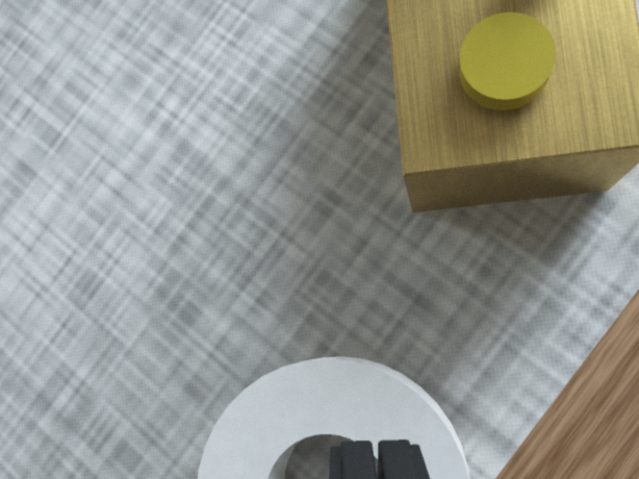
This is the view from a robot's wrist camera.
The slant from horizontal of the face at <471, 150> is 0 deg.
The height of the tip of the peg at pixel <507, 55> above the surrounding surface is 0.6 centimetres.
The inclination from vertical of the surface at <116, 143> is 90 deg.
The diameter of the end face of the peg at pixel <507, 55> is 1.9 centimetres.
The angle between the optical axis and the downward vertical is 15 deg.
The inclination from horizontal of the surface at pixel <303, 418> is 0 deg.
